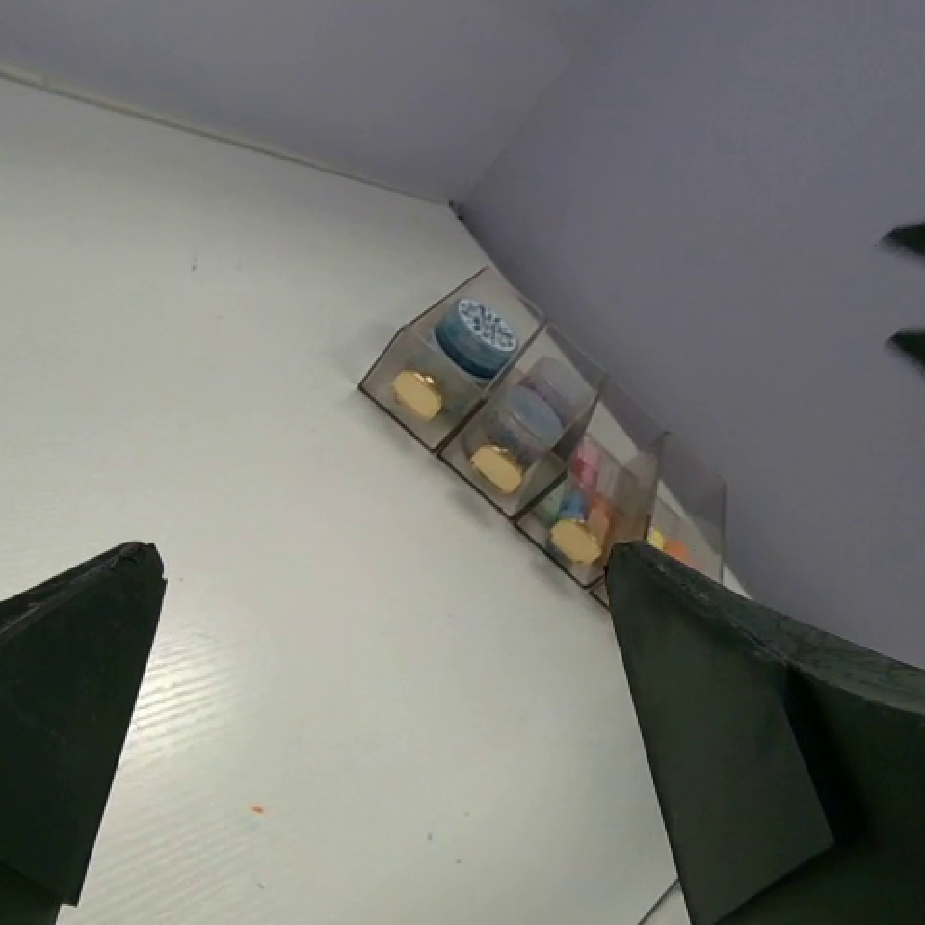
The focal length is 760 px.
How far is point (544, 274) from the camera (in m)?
0.931
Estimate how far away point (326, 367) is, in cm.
56.1
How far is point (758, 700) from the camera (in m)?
0.087
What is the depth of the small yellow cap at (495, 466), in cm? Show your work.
Actual size ≈ 4.0 cm
Opposite edges: (478, 448), (517, 488)
Size in the image = √((517 − 478)² + (488 − 448)²) = 56 px
Distance from the camera = focal length × actual size ÷ size in the image = 760 × 4.0 ÷ 56 = 54.3 cm
